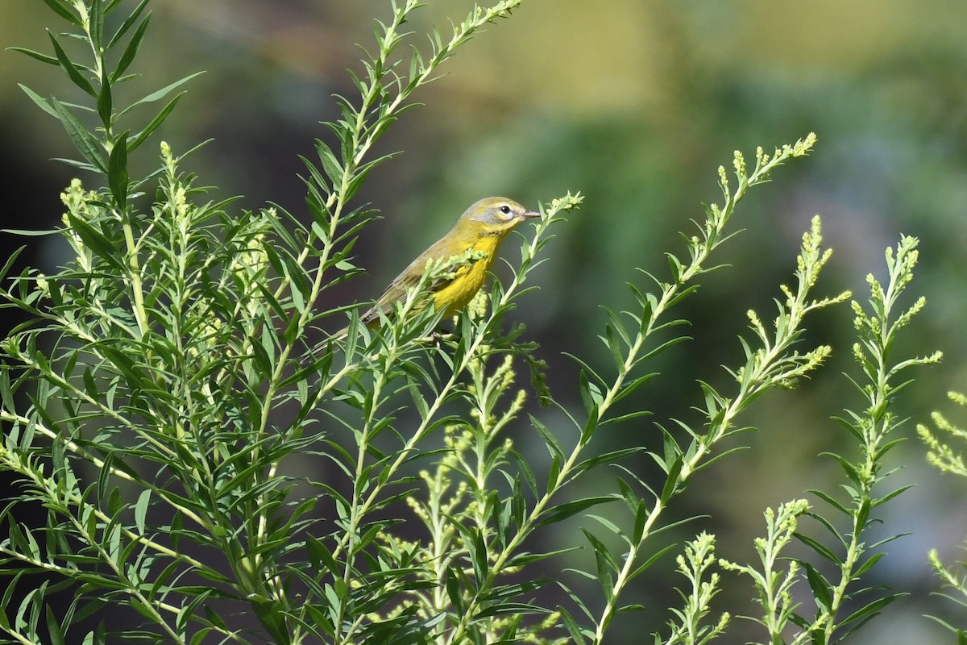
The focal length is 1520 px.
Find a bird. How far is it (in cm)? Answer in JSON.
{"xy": [448, 247], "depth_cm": 63.9}
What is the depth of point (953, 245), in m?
0.711
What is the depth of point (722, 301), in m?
0.724
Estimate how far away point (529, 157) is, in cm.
78.1
